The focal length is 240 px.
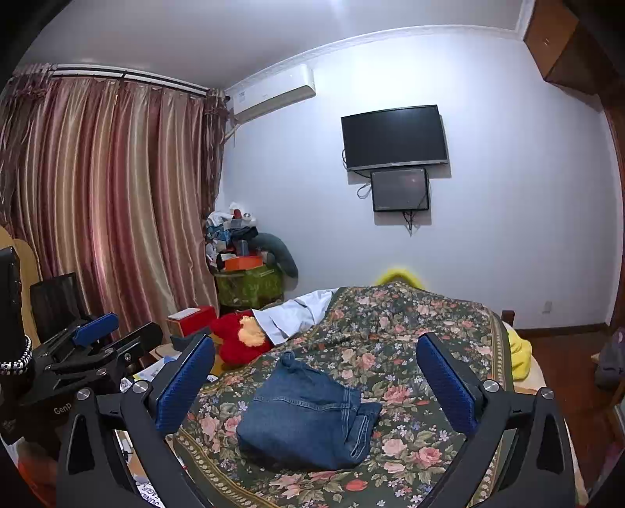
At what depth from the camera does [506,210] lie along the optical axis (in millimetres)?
1259

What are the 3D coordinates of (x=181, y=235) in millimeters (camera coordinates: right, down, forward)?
(-1136, -243, 1802)

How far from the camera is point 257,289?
1.85 m

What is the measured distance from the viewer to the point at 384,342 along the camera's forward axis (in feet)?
2.23

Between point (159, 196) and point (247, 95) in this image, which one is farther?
point (247, 95)

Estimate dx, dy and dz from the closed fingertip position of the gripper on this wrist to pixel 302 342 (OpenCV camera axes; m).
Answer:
(-0.040, 0.224, 0.637)

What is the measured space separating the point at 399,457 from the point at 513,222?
171.2cm

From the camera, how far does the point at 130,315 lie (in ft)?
4.31

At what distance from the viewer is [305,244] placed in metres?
2.04

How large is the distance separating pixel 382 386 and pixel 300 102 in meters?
2.16

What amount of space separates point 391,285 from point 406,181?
2.782 ft

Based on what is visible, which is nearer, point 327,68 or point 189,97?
point 327,68

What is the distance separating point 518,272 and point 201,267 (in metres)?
2.55

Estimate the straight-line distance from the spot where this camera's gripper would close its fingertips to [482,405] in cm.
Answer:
9.3

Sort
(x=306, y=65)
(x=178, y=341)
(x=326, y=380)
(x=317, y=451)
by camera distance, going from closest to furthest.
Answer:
(x=317, y=451)
(x=326, y=380)
(x=178, y=341)
(x=306, y=65)

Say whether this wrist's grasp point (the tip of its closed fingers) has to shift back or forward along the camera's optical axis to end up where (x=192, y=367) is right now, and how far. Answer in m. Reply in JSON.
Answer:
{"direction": "back", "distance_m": 0.037}

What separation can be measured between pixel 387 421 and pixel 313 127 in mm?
2016

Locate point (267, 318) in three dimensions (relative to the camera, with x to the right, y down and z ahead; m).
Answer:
(-0.187, 0.217, 0.926)

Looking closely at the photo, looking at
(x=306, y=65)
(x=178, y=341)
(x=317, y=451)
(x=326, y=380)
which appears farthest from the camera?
(x=306, y=65)

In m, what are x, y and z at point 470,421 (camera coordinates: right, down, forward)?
(0.058, 0.058, 0.060)

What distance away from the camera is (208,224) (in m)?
2.09

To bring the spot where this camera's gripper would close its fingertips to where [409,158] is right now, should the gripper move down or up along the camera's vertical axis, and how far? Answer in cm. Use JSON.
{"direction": "up", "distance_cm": 77.3}

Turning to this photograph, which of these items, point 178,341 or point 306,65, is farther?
point 306,65

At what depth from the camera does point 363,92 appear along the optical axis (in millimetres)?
1520

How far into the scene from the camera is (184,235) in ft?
5.96

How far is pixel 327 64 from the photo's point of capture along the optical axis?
1.57m

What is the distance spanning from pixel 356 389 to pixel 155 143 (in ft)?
7.43
